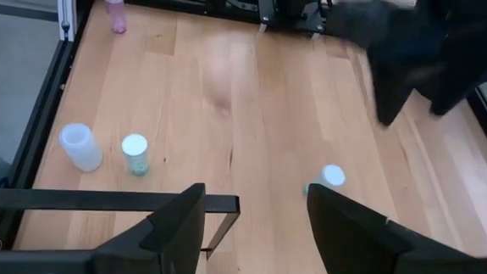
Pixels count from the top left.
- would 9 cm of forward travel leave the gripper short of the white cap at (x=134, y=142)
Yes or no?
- yes
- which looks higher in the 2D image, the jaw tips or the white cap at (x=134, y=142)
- the white cap at (x=134, y=142)
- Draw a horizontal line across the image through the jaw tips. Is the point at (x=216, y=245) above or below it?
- below
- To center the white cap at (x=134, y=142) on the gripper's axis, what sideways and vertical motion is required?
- left: 11.5 cm and down: 4.0 cm
